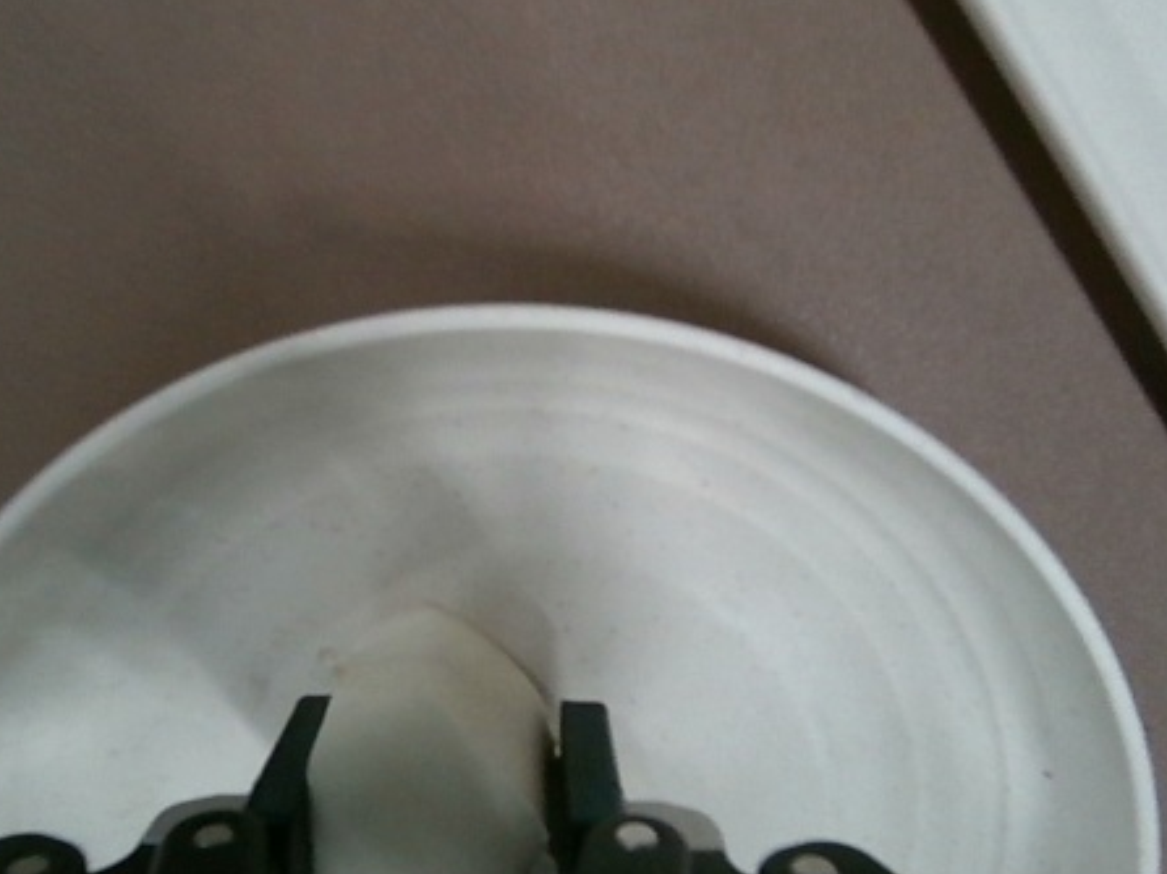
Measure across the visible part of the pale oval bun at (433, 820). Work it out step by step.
True span: about 3.0 cm
Opposite edges: (315, 816), (546, 824)
Span in the image = sqrt((546 - 315)^2 + (824 - 816)^2) = 231 px
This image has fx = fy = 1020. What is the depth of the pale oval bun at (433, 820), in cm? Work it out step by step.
Distance = focal length * true span / span in the image = 1020 * 3.0 / 231 = 13.2 cm
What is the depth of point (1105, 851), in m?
0.16
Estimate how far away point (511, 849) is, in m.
0.13
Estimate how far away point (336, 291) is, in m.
0.15
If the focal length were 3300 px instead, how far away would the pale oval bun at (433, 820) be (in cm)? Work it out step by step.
Distance = focal length * true span / span in the image = 3300 * 3.0 / 231 = 42.9 cm
